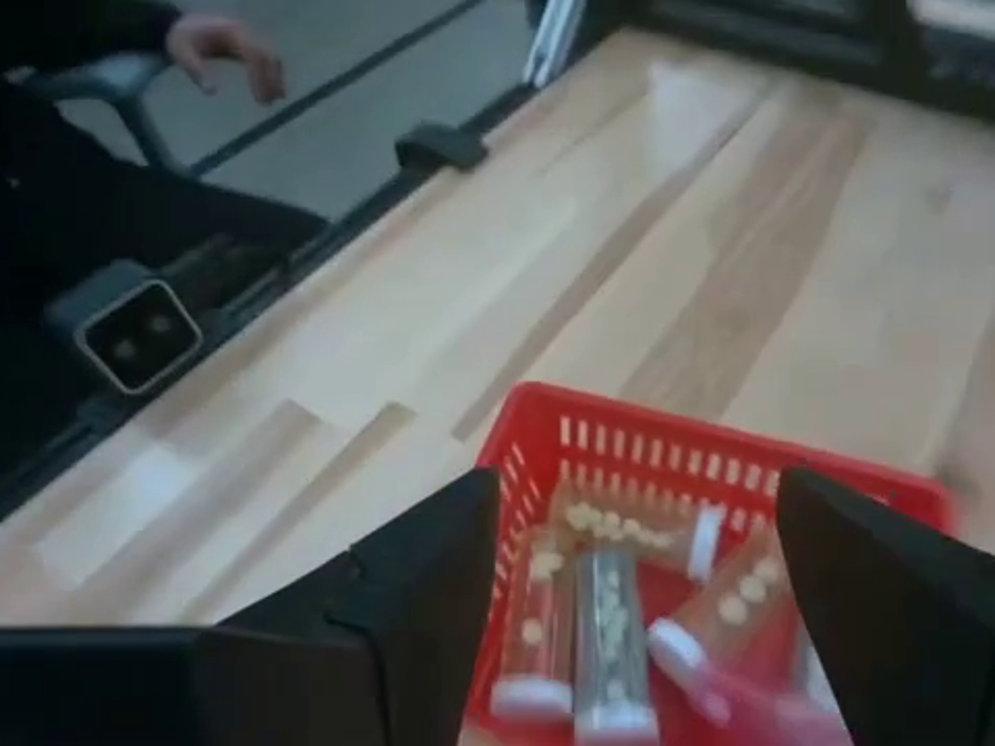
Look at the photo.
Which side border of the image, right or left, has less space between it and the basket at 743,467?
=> Right.
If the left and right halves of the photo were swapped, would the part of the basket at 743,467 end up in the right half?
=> No.
